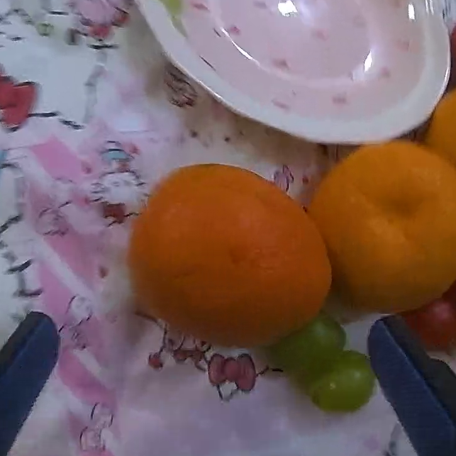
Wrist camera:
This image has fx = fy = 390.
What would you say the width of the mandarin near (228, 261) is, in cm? It measures about 7.5 centimeters.
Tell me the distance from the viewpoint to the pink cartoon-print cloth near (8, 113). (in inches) I'd say 7.0 inches.
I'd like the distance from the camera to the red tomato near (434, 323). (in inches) Around 7.0 inches.
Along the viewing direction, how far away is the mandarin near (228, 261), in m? I'd say 0.125 meters.
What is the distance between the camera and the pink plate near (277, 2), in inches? Close to 8.7 inches.
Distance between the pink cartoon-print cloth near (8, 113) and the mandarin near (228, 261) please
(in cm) About 14.1 centimeters, straight-line.
